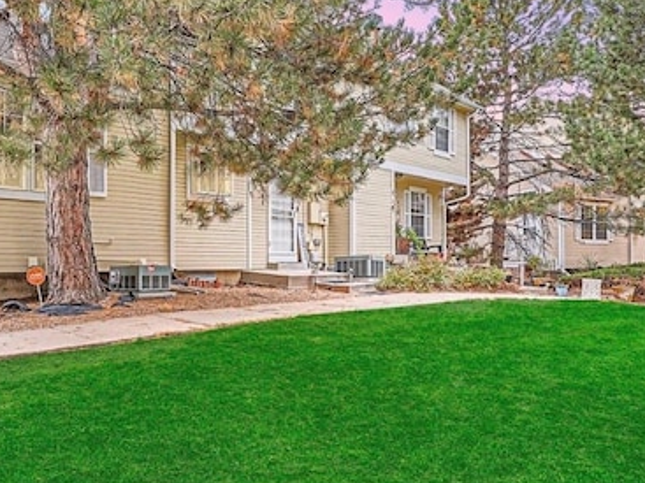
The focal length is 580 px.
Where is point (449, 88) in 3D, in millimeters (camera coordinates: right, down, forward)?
(2187, -2726, 10630)

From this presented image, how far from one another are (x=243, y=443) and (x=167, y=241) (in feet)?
24.6

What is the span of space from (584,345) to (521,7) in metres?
12.8

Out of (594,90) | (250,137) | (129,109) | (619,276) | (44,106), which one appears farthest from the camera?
(619,276)

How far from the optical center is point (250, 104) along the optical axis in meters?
6.19

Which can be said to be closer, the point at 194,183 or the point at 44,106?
the point at 44,106

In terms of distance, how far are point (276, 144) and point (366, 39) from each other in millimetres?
1529

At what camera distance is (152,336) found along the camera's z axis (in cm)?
541

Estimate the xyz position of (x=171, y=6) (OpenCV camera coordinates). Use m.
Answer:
(-1.07, -1.66, 3.95)

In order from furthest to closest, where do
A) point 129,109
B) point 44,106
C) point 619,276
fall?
point 619,276 > point 129,109 > point 44,106

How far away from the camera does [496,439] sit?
3.20 meters

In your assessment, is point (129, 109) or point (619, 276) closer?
point (129, 109)

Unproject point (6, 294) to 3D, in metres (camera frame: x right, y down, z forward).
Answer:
(-4.67, 0.78, 8.09)

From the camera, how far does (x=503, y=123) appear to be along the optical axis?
652 inches

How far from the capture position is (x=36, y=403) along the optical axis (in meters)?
3.33

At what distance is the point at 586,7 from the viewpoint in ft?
45.8

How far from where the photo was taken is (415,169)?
1462 cm

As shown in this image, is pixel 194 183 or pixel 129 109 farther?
pixel 194 183

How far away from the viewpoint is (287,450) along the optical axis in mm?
2900

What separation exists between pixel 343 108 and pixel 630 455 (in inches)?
177

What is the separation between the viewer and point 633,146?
8.32 m

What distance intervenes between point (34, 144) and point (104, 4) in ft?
6.36

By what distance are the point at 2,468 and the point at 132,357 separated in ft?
6.63
